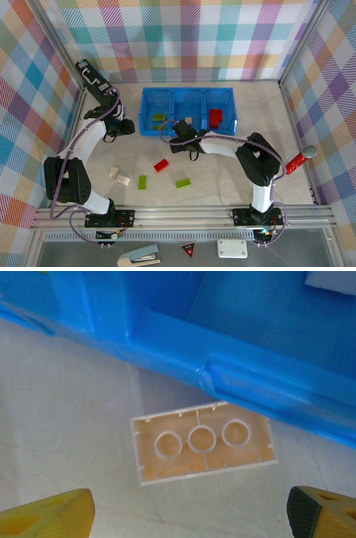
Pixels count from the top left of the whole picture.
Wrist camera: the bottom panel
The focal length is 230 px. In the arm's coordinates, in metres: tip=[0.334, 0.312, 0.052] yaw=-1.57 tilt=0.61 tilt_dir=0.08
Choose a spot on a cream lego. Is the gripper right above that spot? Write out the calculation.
Cream lego: at (205, 442)
Going straight down, the gripper lands at: (194, 486)
Offset right in the image ≈ 0.006 m
Offset up in the image ≈ 0.024 m
Image right, in the arm's axes = (cos(yaw), sin(yaw)) = (cos(-1.57), sin(-1.57)) = (0.001, -1.000)
Image up, in the arm's axes = (-sin(yaw), cos(yaw)) = (1.000, 0.001)
Move = offset right × image right + offset up × image up = 0.006 × (0.001, -1.000) + 0.024 × (1.000, 0.001) = (0.024, -0.006) m
Target = tip + move = (0.334, 0.312) + (0.024, -0.006) = (0.358, 0.306) m
Distance to move = √(0.024² + (-0.006)²) = 0.025 m
Lined up (within 0.02 m)? 0.025 ≥ 0.02, so no
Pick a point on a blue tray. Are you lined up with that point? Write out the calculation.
Blue tray: at (267, 383)
Going straight down, the gripper lands at: (194, 486)
Offset right in the image ≈ 0.027 m
Offset up in the image ≈ 0.042 m
Image right, in the arm's axes = (cos(yaw), sin(yaw)) = (cos(-1.57), sin(-1.57)) = (0.001, -1.000)
Image up, in the arm's axes = (-sin(yaw), cos(yaw)) = (1.000, 0.001)
Move = offset right × image right + offset up × image up = 0.027 × (0.001, -1.000) + 0.042 × (1.000, 0.001) = (0.042, -0.027) m
Target = tip + move = (0.334, 0.312) + (0.042, -0.027) = (0.376, 0.285) m
Distance to move = √(0.042² + (-0.027)²) = 0.050 m
Lined up (within 0.02 m)? 0.050 ≥ 0.02, so no
